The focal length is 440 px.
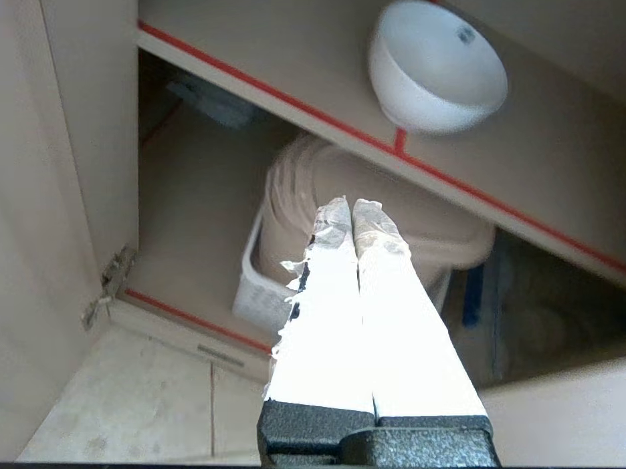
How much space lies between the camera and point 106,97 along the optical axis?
33.3 cm

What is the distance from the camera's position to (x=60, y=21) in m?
0.24

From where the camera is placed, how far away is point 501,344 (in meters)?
0.57

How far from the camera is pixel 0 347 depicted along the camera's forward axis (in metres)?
0.36

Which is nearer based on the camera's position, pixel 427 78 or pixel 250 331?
pixel 427 78

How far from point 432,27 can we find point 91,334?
55.9 centimetres

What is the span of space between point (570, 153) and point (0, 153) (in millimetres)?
500

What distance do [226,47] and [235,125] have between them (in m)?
0.53

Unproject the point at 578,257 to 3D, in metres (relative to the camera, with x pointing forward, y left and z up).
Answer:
(0.400, -0.246, -0.021)

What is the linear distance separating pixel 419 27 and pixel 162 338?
538 millimetres

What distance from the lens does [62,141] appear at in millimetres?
299

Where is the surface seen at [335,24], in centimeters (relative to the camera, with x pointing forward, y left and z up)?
(41.9, -2.1, 20.2)

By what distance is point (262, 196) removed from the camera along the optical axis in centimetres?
80.8

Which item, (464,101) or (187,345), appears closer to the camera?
(464,101)

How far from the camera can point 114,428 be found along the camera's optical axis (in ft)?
2.08

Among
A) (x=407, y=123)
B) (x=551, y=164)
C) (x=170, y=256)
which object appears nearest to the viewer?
(x=407, y=123)

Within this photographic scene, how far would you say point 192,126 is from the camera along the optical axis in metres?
0.84

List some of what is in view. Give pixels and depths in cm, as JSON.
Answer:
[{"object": "dish", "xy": [437, 66], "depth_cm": 40.0}]
